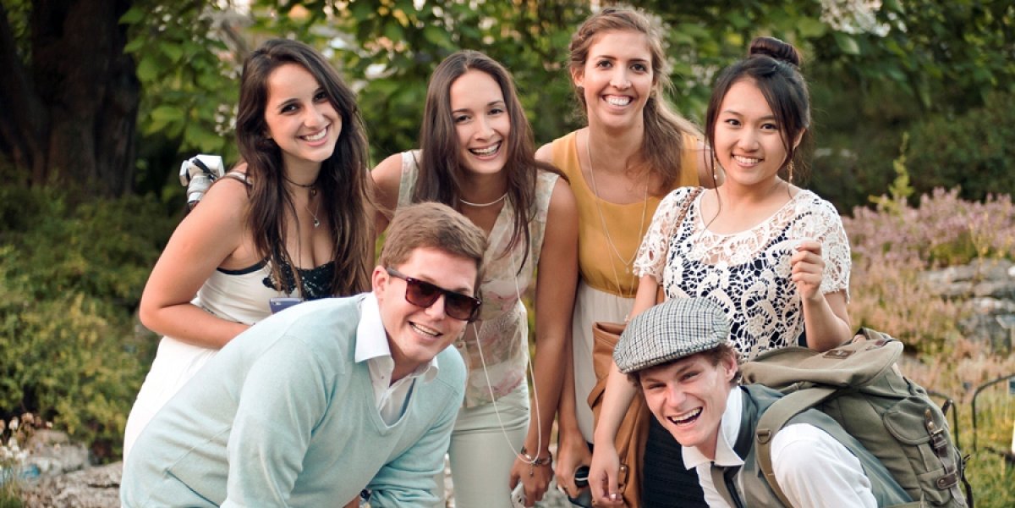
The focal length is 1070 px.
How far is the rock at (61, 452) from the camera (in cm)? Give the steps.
Edge pixels: (25, 463), (90, 463)
Actual size: about 33.4 cm
Size in pixels = 90 - 25 = 65 px
Distance = focal length * actual size / size in pixels = 1070 * 33.4 / 65 = 549.8 cm
